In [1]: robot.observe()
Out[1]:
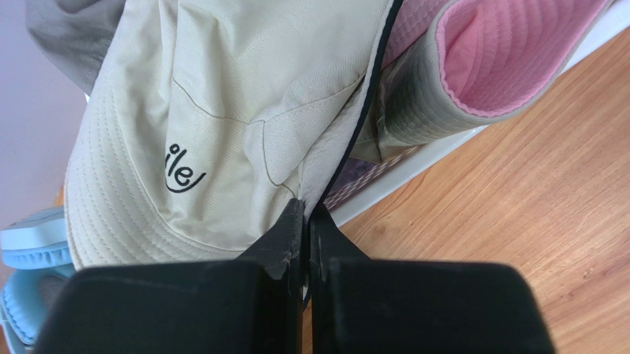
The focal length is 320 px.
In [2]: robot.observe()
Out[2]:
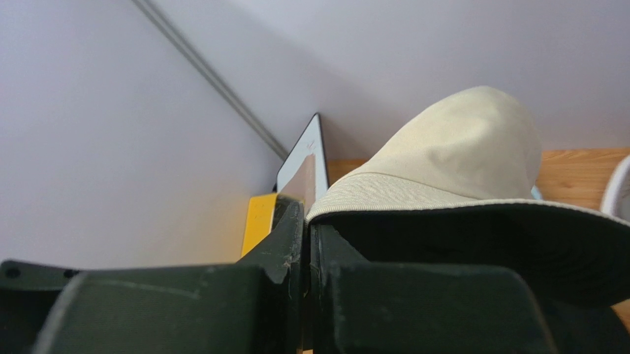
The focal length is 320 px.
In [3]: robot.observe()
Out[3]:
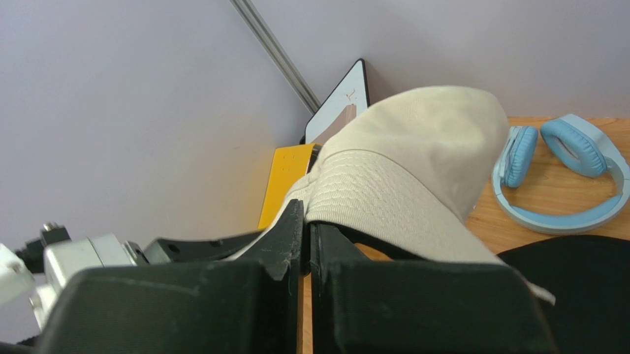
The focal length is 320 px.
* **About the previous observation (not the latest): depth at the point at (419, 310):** 31 millimetres
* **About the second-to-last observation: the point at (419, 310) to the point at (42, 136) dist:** 808 millimetres
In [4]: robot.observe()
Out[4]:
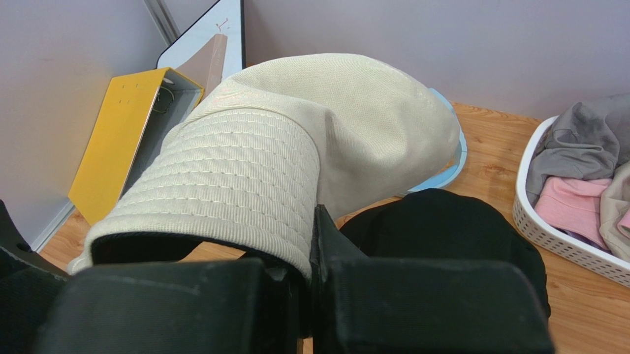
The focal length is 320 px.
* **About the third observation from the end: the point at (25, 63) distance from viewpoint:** 604 millimetres
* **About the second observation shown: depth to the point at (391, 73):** 658 millimetres
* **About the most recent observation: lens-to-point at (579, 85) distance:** 549 millimetres
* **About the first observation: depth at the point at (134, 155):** 198 millimetres
